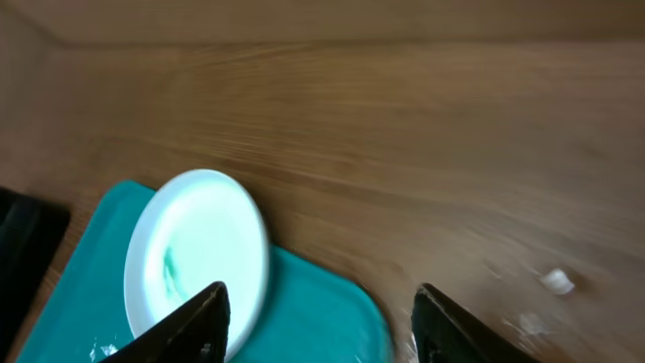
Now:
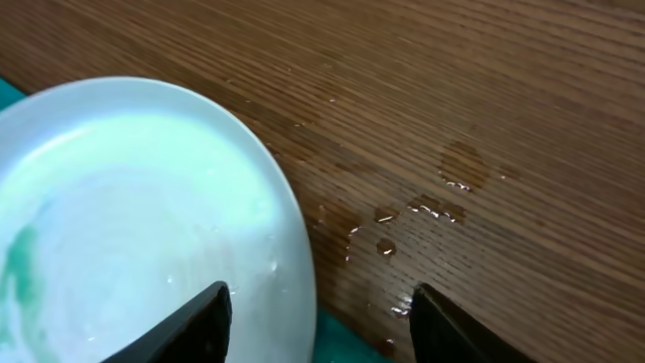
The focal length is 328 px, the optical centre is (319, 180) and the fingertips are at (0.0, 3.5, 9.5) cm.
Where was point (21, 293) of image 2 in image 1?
[171, 273]
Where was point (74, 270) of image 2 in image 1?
[188, 259]
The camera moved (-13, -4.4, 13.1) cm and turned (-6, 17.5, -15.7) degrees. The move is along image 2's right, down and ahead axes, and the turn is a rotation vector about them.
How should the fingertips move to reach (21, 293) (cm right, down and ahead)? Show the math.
Same point in image 1: (171, 273)
Lens distortion: small
With the camera's turn undone = (171, 273) rotated by (6, -17.5, 15.7) degrees = (11, 186)
Parallax in y = 186 − 293 = -107 px
Pixels from centre = 186 − 180 = 6 px
Depth = (focal length × move down − pixels from centre × move ahead) ÷ parallax = (328 × (-4.4) − 6 × 13.1) ÷ (-107) = (-1443.2 − 78.6) ÷ (-107) = -1521.8 ÷ (-107) = 14.2 cm
Right of the camera = (x − centre x) × depth ÷ focal length = (21 − 319) × 14.2 ÷ 328 = -12.9 cm
Down from the camera = (y − centre y) × depth ÷ focal length = (293 − 180) × 14.2 ÷ 328 = 4.9 cm
From the fingertips = (right, down, depth) − fingertips = (-12.9, 4.9, 14.2) − (0.0, 3.5, 9.5) = (-12.9, 1.4, 4.7) cm
Between the fingers? no
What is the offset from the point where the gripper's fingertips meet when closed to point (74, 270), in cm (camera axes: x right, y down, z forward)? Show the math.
Same point in image 1: (188, 259)
Lens distortion: small
With the camera's turn undone = (188, 259) rotated by (6, -17.5, 15.7) degrees = (39, 175)
Parallax in y = 175 − 270 = -95 px
Pixels from centre = 175 − 180 = -5 px
Depth = (focal length × move down − pixels from centre × move ahead) ÷ parallax = (328 × (-4.4) − (-5) × 13.1) ÷ (-95) = (-1443.2 − (-65.5)) ÷ (-95) = -1377.7 ÷ (-95) = 14.5 cm
Right of the camera ≈ -11.0 cm
Down from the camera ≈ 4.0 cm
From the fingertips = (right, down, depth) − fingertips = (-11.0, 4.0, 14.5) − (0.0, 3.5, 9.5) = (-11.0, 0.5, 5.0) cm
Between the fingers? no
